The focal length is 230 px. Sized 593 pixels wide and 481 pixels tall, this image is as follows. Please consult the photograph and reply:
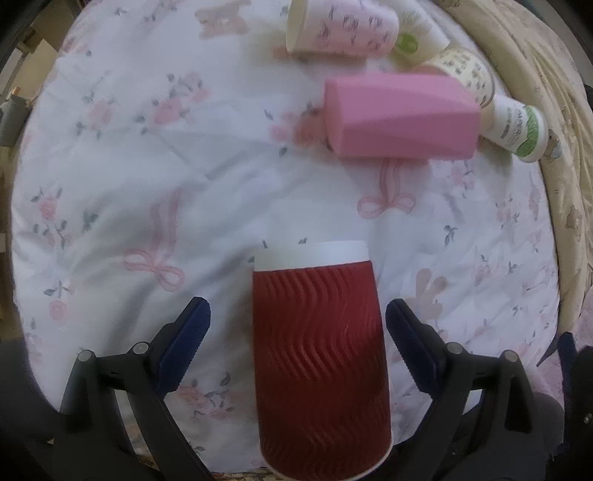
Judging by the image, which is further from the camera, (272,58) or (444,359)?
(272,58)

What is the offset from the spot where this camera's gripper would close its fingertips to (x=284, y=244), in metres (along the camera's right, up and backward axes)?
(-0.008, 0.030, -0.010)

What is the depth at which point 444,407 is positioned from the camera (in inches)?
1.64

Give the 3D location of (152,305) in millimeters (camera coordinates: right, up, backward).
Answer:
(-93, -44, -120)

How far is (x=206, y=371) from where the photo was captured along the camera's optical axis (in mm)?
127

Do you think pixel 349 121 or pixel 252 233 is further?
pixel 252 233

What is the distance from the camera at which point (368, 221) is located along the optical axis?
0.150m

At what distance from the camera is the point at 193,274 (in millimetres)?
128

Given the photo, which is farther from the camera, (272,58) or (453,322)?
(453,322)

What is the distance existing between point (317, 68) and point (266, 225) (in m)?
0.126

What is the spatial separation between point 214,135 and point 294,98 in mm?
60

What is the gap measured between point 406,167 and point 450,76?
0.084m

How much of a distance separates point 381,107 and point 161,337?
152mm

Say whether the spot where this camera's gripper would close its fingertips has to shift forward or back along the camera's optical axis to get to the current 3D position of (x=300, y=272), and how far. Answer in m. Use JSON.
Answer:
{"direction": "back", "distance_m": 0.034}

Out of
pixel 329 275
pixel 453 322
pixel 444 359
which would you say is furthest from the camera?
pixel 453 322

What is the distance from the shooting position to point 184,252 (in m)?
0.127

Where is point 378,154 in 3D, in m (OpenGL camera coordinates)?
(0.050, 0.052, -0.129)

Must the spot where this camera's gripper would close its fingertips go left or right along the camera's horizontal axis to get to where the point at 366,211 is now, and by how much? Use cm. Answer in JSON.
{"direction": "right", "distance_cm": 4.7}

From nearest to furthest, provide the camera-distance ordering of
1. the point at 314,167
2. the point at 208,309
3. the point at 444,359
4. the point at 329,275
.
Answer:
the point at 444,359 < the point at 329,275 < the point at 208,309 < the point at 314,167

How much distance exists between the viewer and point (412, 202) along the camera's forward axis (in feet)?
0.513

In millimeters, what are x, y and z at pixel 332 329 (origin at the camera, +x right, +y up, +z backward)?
(15, -39, -91)

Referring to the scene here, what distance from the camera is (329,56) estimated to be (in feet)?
0.457

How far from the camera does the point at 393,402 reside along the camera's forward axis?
151 millimetres

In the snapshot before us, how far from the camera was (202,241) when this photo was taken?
5.11 inches

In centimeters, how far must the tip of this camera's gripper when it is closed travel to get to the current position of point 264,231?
4.4

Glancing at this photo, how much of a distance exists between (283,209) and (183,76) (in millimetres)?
125

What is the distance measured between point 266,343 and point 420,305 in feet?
0.426
